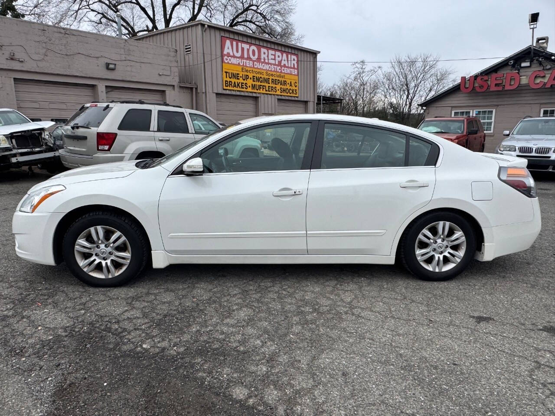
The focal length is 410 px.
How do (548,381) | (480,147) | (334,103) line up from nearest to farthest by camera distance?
(548,381)
(480,147)
(334,103)

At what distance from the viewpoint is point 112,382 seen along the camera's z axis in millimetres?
2404

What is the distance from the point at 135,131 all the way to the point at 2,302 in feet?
16.7

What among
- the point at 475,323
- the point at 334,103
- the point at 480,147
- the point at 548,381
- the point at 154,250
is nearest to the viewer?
the point at 548,381

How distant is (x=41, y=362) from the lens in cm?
259

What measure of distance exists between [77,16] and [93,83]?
2053 centimetres

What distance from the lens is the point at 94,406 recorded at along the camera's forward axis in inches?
86.6

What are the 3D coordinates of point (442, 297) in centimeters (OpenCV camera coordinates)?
(143, 77, 358)

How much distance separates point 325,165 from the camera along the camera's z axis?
3734 mm

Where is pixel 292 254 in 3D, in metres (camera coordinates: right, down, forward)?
(0.14, 0.42, 3.74)

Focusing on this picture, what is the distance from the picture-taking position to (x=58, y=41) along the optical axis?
12.4m

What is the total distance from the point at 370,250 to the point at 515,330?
1.27m

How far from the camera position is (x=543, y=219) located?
21.5 ft

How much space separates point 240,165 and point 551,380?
8.98ft

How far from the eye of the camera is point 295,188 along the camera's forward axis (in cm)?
362

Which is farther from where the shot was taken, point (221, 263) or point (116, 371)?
point (221, 263)

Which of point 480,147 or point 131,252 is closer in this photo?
point 131,252

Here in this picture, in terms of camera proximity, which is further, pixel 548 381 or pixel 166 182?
pixel 166 182

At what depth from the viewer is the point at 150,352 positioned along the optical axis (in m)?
2.71

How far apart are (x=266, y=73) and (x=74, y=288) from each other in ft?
53.3

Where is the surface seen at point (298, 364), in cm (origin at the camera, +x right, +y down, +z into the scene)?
(13, 98, 259)

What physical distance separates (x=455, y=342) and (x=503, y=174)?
1785 mm

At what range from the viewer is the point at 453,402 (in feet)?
7.34
